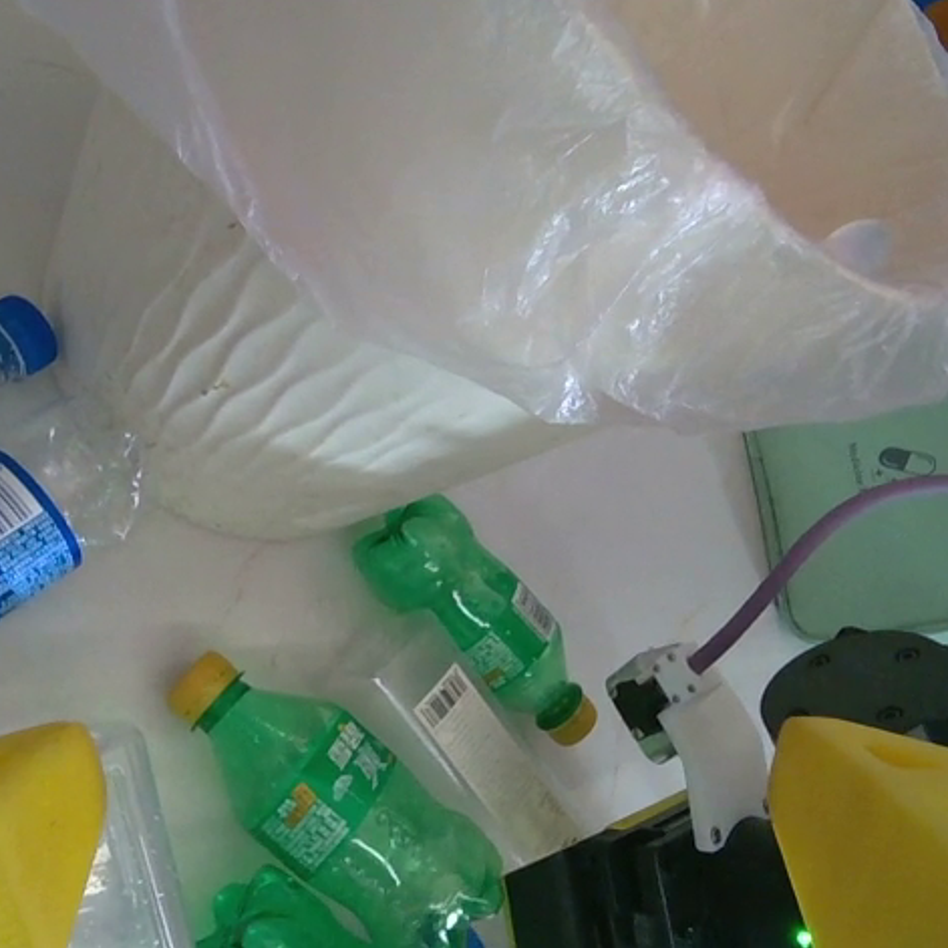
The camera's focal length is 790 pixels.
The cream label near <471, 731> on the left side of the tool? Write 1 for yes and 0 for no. 0
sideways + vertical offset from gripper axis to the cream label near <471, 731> right: 0.8 in and down: 7.7 in
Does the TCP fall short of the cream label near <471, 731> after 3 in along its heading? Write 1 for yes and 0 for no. 1
